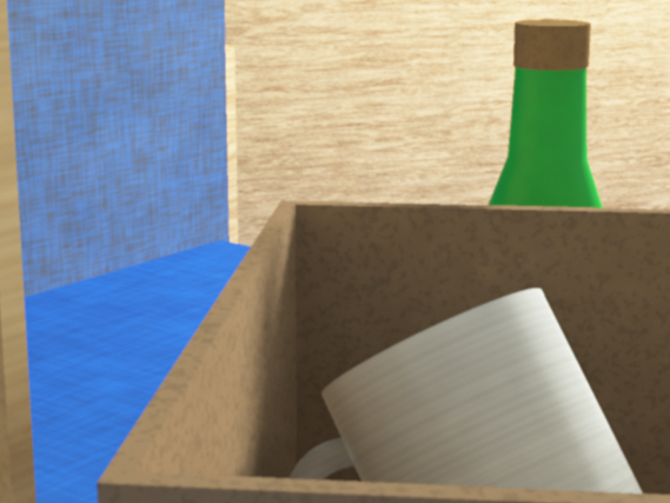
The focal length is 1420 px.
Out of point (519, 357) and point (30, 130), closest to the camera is point (519, 357).
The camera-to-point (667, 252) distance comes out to 51.2 centimeters.
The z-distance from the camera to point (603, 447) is 41.6 centimeters.
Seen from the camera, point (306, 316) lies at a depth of 53.2 centimeters.
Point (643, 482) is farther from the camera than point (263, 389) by 8.1 centimeters.
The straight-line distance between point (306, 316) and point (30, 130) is 51.9 centimeters.
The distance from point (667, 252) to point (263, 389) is 16.0 centimeters.
